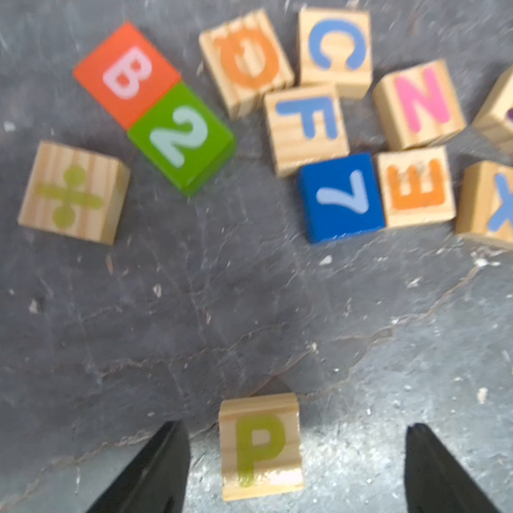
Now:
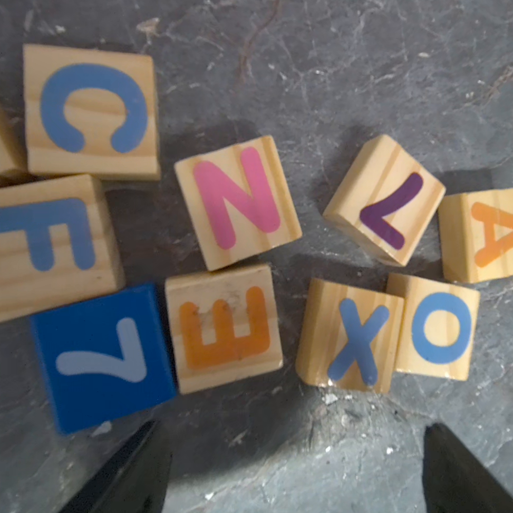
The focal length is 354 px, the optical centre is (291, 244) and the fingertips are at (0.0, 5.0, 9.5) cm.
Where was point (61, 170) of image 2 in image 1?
[319, 80]
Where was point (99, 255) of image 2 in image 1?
[339, 131]
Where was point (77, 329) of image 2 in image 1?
[327, 175]
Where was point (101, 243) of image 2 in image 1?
[340, 124]
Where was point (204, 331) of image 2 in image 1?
[402, 185]
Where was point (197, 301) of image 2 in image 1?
[398, 165]
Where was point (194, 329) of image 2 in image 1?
[396, 183]
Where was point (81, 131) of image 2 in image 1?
[330, 57]
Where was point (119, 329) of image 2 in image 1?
[352, 177]
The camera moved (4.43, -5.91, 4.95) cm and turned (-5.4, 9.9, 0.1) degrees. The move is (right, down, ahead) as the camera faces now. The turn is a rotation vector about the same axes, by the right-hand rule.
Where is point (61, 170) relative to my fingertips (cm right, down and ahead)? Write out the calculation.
In image 1: (319, 80)
Lens distortion: small
With the camera's turn undone = (319, 80) rotated by (5.4, -9.9, -0.1) degrees = (257, 37)
Disparity in x = 257 - 61 = 196 px
Pixels from centre = 257 - 291 = -34 px
Depth = (focal length × move right - pixels from centre × move ahead) / disparity = (354 × 4.43 - (-34) × 4.95) / 196 = (1568.22 - (-168.3)) / 196 = 1736.52 / 196 = 8.9 cm
Right of the camera ≈ -5.8 cm
Down from the camera ≈ -1.7 cm
Offset = (right, down, depth) - fingertips = (-5.8, -1.7, 8.9) - (0.0, 5.0, 9.5) = (-5.8, -6.7, -0.6) cm
Between the fingers? no
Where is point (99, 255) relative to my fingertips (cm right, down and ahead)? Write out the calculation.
In image 1: (339, 131)
Lens distortion: small
With the camera's turn undone = (339, 131) rotated by (5.4, -9.9, -0.1) degrees = (278, 94)
Disparity in x = 278 - 99 = 179 px
Pixels from centre = 278 - 291 = -13 px
Depth = (focal length × move right - pixels from centre × move ahead) / disparity = (354 × 4.43 - (-13) × 4.95) / 179 = (1568.22 - (-64.35)) / 179 = 1632.57 / 179 = 9.1 cm
Right of the camera = (x - centre x) × depth / focal length = (99 - 291) × 9.1 / 354 = -4.9 cm
Down from the camera = (y - centre y) × depth / focal length = (255 - 244) × 9.1 / 354 = 0.3 cm
Offset = (right, down, depth) - fingertips = (-4.9, 0.3, 9.1) - (0.0, 5.0, 9.5) = (-4.9, -4.7, -0.4) cm
Between the fingers? no
